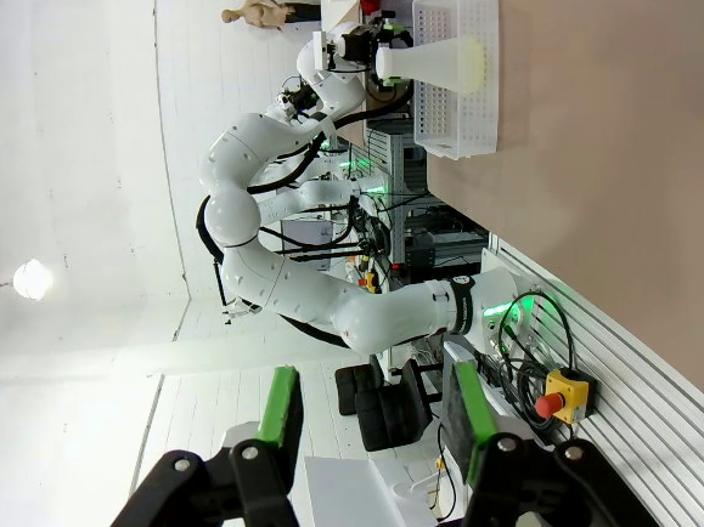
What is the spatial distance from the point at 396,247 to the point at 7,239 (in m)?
4.307

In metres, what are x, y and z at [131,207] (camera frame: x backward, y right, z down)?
(-4.009, -2.201, -0.573)

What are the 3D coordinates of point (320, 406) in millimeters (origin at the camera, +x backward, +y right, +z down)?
(-3288, -247, 1107)

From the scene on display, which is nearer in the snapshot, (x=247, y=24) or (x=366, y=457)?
(x=366, y=457)

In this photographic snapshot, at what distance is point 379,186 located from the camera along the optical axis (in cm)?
198.2

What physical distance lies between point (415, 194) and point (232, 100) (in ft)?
8.674

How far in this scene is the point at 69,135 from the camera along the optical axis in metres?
3.549

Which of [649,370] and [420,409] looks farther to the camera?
[420,409]

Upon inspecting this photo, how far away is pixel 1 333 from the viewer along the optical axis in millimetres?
3766

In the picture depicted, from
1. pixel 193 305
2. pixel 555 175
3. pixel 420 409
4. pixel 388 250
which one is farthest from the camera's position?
pixel 193 305

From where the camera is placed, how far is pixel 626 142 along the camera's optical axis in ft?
1.275

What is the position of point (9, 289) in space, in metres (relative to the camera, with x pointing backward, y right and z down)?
(-4.206, -4.182, 0.292)

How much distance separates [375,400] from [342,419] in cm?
43.1

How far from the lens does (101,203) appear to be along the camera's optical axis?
3.905 meters

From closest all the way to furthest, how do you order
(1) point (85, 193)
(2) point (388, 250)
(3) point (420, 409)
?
1. (2) point (388, 250)
2. (3) point (420, 409)
3. (1) point (85, 193)

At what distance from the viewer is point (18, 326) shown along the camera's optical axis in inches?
154.21

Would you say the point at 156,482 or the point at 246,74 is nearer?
the point at 156,482

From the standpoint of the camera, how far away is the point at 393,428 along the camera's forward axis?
8.765 ft

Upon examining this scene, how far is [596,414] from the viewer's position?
0.653 m

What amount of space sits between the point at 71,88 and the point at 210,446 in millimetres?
3470

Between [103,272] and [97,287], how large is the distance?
200mm

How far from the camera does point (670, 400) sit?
0.483 metres

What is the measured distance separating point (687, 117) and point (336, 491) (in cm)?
128.4
